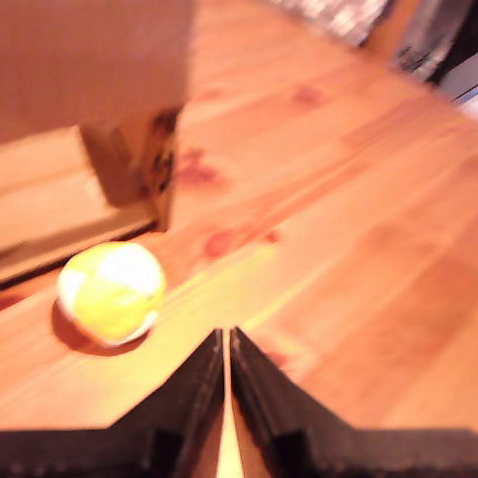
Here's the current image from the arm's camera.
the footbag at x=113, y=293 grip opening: 53 mm
